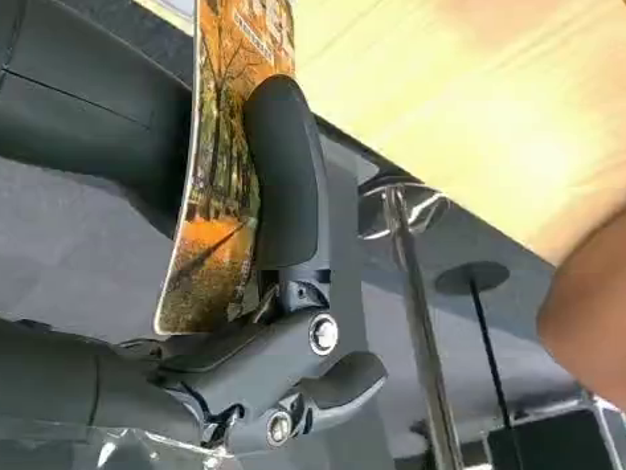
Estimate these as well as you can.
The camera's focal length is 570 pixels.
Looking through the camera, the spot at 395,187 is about 171.4 centimeters away.
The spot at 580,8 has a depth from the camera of 26.7 centimeters.
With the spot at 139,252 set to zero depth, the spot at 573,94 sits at -160.3 centimeters.
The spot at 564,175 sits 38.5 centimeters from the camera.
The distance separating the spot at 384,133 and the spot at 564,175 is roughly 13.9 centimeters.
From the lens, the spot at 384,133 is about 32.4 centimeters away.
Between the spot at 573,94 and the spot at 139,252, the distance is 176.8 centimeters.
